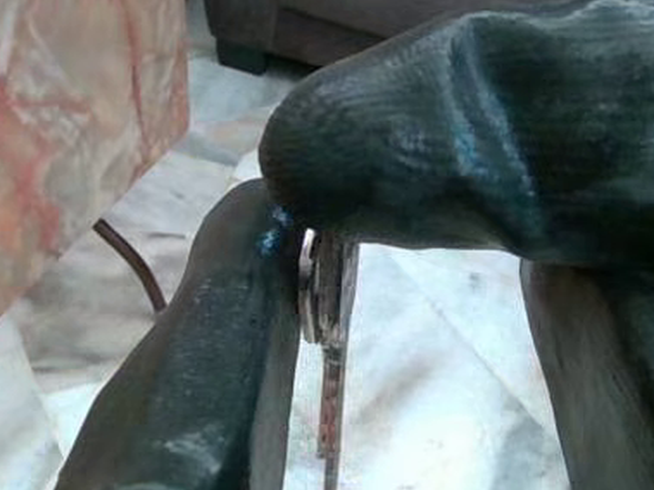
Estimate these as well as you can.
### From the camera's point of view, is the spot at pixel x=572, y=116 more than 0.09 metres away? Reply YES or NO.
NO

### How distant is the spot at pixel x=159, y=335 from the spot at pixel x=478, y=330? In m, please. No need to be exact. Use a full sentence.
Going straight from the spot at pixel x=478, y=330 to the spot at pixel x=159, y=335 covers 1.12 metres.

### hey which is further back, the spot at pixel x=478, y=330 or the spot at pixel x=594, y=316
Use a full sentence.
Looking at the spot at pixel x=478, y=330 and the spot at pixel x=594, y=316, the one further back is the spot at pixel x=478, y=330.

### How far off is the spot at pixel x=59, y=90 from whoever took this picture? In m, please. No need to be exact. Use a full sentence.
The camera is separated from the spot at pixel x=59, y=90 by 0.78 metres.

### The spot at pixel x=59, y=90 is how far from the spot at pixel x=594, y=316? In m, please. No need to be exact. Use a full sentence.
The segment joining the spot at pixel x=594, y=316 and the spot at pixel x=59, y=90 has a length of 0.80 metres.

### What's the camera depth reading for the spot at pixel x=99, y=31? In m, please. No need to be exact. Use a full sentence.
Measured from the camera, the spot at pixel x=99, y=31 is 0.82 metres away.

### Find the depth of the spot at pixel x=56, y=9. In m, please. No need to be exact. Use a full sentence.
Seen from the camera, the spot at pixel x=56, y=9 lies at a depth of 0.74 metres.

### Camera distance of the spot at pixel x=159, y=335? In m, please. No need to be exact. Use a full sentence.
Seen from the camera, the spot at pixel x=159, y=335 lies at a depth of 0.07 metres.

